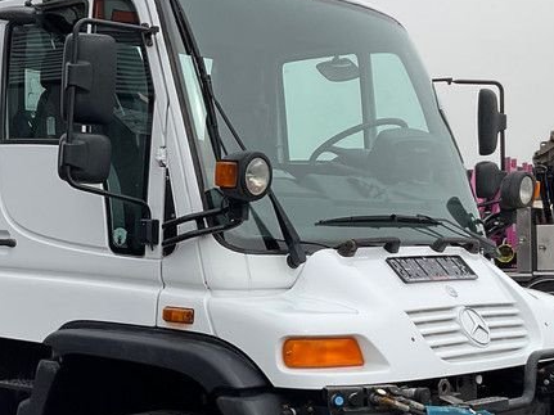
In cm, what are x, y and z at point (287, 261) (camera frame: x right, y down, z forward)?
(3, 19, 393)

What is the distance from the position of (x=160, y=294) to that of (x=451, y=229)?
4.27ft

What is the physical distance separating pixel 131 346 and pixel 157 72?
1011mm

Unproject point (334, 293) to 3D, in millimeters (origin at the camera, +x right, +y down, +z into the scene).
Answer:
(197, 297, 3831)

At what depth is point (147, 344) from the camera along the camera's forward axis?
3.88m

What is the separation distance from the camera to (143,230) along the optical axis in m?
4.05

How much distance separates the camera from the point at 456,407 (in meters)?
3.68

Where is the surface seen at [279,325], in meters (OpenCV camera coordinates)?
(0.01, 0.39, 3.61)

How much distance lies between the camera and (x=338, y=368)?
362cm

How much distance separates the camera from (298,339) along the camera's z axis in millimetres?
3600

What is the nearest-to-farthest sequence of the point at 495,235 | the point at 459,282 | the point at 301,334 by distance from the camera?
the point at 301,334 → the point at 459,282 → the point at 495,235

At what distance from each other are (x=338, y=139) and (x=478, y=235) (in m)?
0.76

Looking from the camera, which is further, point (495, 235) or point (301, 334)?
point (495, 235)

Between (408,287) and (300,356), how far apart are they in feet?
1.96

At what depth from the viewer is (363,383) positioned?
3.63 metres

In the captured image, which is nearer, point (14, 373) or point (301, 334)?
point (301, 334)

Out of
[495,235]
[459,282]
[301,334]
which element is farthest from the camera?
[495,235]

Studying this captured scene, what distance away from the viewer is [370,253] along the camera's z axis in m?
4.13

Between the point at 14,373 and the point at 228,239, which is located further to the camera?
the point at 14,373

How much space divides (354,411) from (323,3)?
1.98 meters

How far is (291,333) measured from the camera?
3.59m

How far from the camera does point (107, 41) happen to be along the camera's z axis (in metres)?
3.75

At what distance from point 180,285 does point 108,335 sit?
1.11 feet
